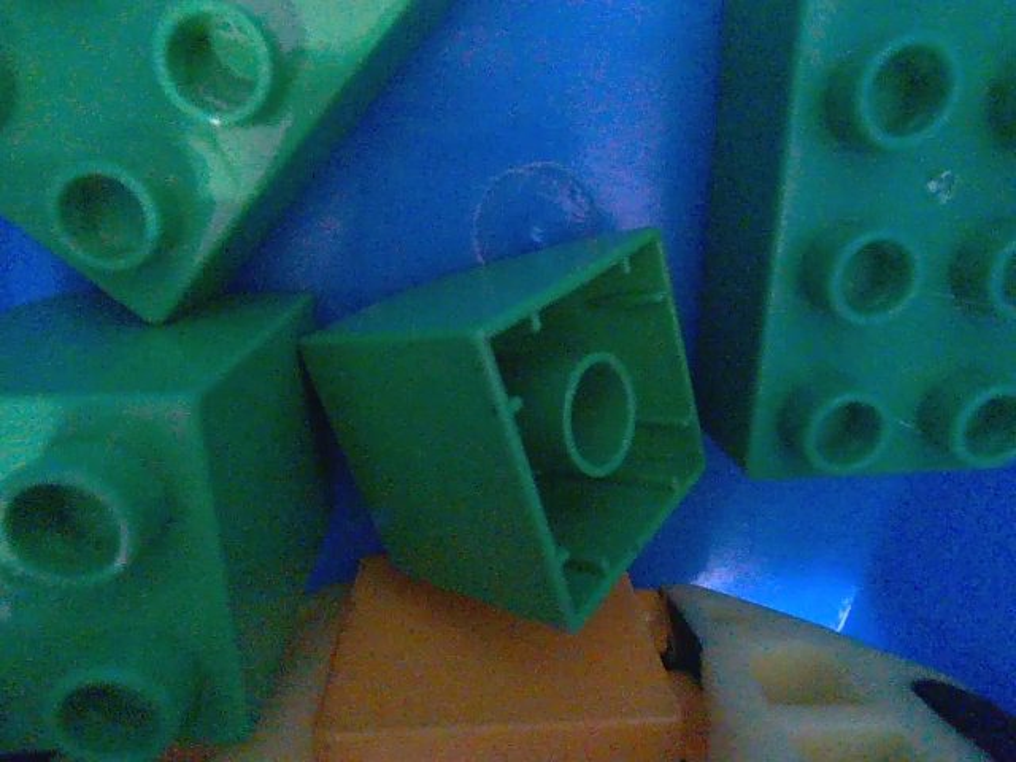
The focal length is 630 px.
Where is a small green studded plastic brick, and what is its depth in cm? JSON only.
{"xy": [510, 404], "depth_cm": 5.0}
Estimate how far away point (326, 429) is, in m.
0.079
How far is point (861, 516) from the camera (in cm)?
10.0
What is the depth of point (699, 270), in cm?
8.5
